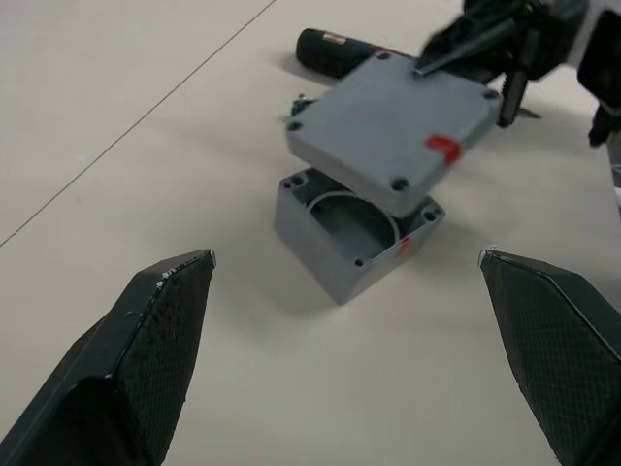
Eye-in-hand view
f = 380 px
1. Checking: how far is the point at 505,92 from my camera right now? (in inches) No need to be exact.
9
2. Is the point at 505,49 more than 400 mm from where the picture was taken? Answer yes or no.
no
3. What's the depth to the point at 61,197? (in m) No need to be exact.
0.24
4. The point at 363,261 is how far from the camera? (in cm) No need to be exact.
19
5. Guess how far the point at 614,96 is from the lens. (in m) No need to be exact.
0.20
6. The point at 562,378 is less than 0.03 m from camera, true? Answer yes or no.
no
